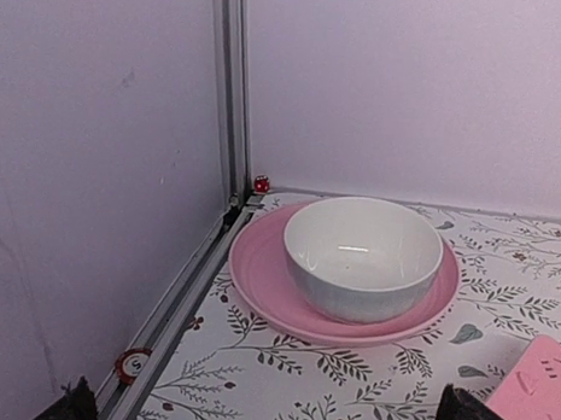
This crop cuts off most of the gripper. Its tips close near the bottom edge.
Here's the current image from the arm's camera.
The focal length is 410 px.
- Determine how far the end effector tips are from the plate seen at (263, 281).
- About 23.5 cm
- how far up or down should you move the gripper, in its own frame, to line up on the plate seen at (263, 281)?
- Down 10.7 cm
